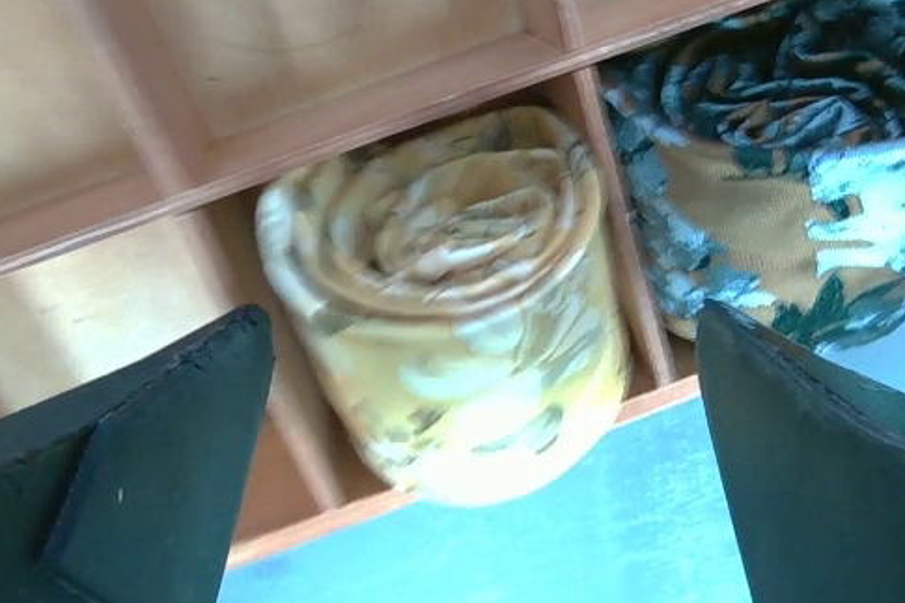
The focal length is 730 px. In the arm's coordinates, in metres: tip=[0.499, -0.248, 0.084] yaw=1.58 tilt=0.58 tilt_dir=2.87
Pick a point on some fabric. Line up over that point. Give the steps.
Fabric: at (435, 264)
Where the gripper would land: (480, 320)
Gap right in the image ≈ -0.009 m
Gap up in the image ≈ 0.014 m
Image right, in the arm's axes = (cos(yaw), sin(yaw)) = (cos(1.58), sin(1.58)) = (-0.009, 1.000)
Image up, in the arm's axes = (-sin(yaw), cos(yaw)) = (-1.000, -0.009)
Move = gap right × image right + gap up × image up = -0.009 × (-0.009, 1.000) + 0.014 × (-1.000, -0.009) = (-0.014, -0.009) m
New position = tip + move = (0.499, -0.248) + (-0.014, -0.009) = (0.485, -0.257) m
Distance to move = √((-0.014)² + (-0.009)²) = 0.017 m
Lined up before the move (within 0.02 m)? 0.017 < 0.02, so yes
